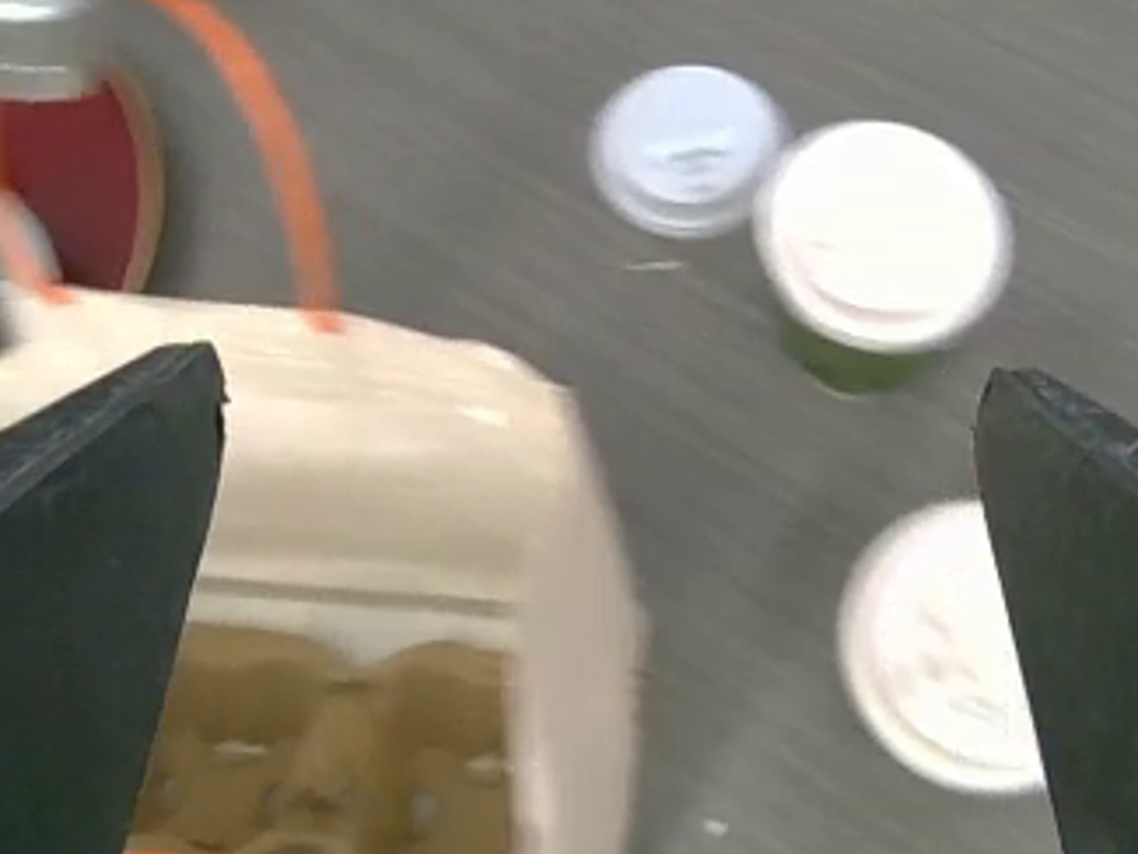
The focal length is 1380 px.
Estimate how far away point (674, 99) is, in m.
0.655
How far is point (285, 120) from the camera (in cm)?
67.1
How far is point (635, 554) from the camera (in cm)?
57.5
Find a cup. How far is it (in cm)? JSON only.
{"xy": [880, 232], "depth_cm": 50.3}
